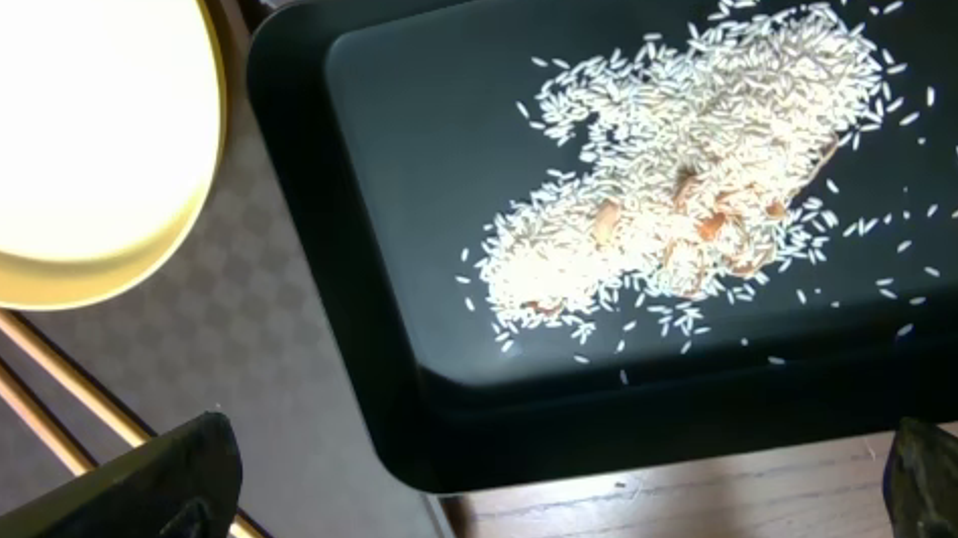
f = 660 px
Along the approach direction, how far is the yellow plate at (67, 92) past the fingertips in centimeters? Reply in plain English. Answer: 18.4 centimeters in the pointing direction.
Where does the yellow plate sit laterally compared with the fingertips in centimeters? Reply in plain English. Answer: 19.3 centimeters to the left.
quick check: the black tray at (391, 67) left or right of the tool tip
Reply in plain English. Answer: That's left.
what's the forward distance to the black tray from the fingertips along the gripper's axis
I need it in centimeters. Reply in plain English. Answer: Around 17.6 centimeters to go.
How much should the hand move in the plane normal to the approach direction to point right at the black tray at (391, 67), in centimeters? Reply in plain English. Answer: Shift 6.2 centimeters to the left and 2.6 centimeters up.
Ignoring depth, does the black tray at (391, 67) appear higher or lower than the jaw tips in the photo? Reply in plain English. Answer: The black tray at (391, 67) is higher in the photo.
